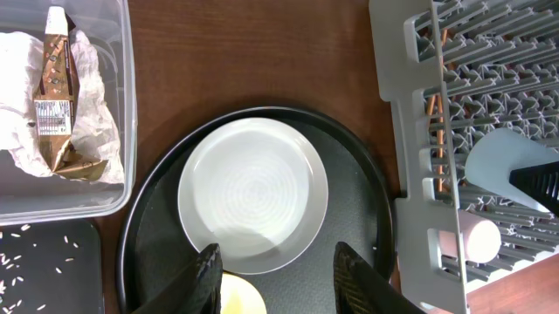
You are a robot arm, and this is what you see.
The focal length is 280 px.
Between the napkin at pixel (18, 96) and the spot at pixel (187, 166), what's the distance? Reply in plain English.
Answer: 15.6 cm
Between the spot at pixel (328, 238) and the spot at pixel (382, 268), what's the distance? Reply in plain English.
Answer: 10.0 cm
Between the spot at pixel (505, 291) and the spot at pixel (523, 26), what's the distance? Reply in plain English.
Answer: 49.0 cm
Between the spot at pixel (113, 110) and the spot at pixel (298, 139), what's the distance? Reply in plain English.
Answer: 21.2 cm
